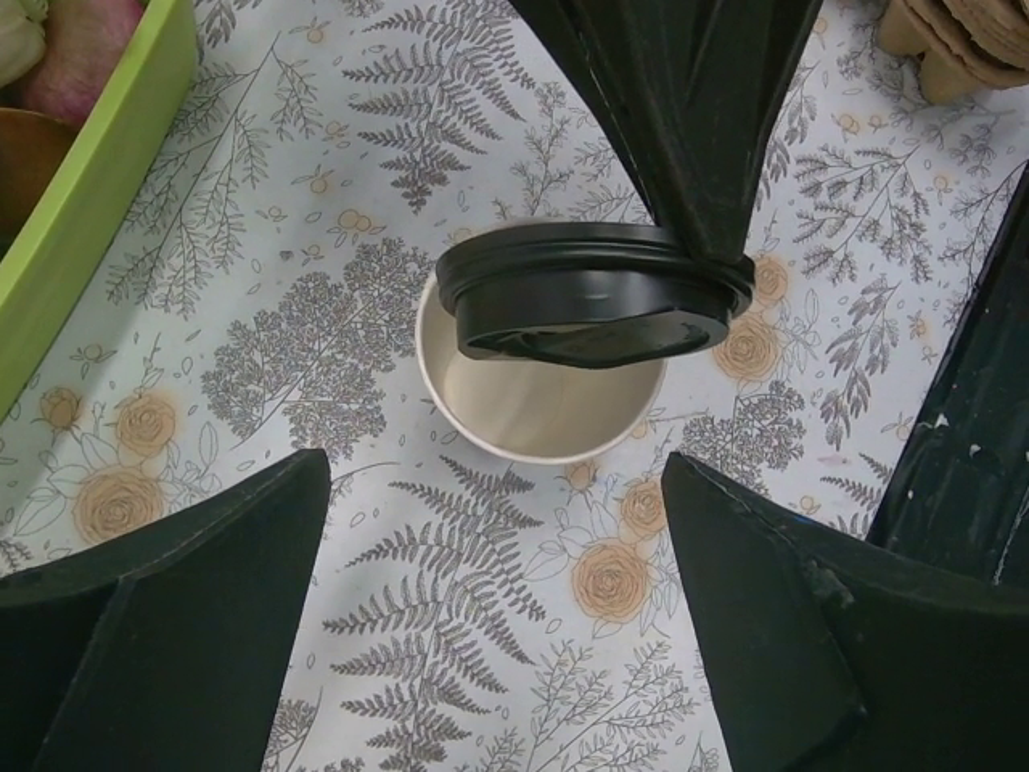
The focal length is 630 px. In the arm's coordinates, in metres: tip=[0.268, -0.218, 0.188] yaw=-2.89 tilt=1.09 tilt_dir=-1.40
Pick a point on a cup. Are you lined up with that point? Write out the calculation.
Cup: at (526, 410)
Spot straight below the gripper: (451, 497)
Gap right in the picture ≈ 0.034 m
Gap up in the picture ≈ 0.042 m
Picture right, in the arm's axes = (cos(yaw), sin(yaw)) = (cos(-2.89), sin(-2.89)) = (-0.969, -0.249)
Picture up, in the arm's axes = (-sin(yaw), cos(yaw)) = (0.249, -0.969)
Move = gap right · picture right + gap up · picture up = 0.034 · (-0.969, -0.249) + 0.042 · (0.249, -0.969) = (-0.022, -0.049) m
New position = tip + move = (0.268, -0.218) + (-0.022, -0.049) = (0.246, -0.267) m
Distance to move = √((-0.022)² + (-0.049)²) = 0.054 m
Lined up (within 0.02 m)? 0.054 ≥ 0.02, so no
